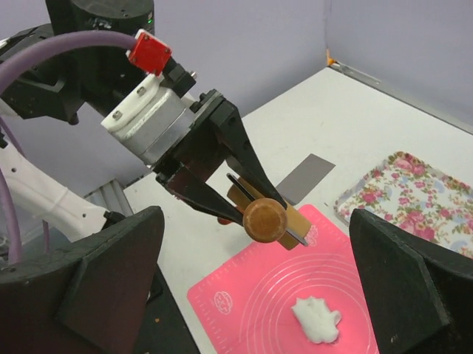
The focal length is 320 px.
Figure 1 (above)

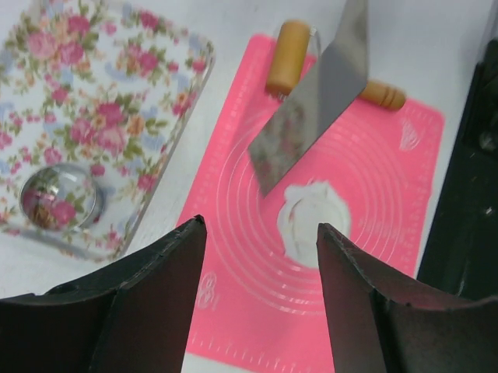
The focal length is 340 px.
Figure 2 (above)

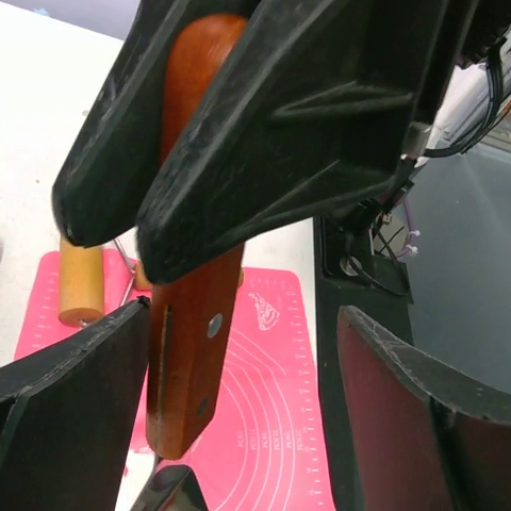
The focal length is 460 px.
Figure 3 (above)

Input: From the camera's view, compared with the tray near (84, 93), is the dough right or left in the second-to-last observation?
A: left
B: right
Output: B
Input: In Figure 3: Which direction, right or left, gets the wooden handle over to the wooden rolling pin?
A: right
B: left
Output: B
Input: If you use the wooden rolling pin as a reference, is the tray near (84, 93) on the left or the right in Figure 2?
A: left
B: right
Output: A
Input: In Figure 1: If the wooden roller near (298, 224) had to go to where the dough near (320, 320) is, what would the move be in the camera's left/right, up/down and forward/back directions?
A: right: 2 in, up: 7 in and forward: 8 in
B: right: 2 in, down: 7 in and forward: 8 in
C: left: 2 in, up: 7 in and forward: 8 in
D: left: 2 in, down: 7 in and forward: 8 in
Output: B
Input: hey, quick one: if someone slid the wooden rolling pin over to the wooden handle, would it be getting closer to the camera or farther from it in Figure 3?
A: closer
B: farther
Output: A
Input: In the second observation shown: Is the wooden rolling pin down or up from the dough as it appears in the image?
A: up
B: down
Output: A
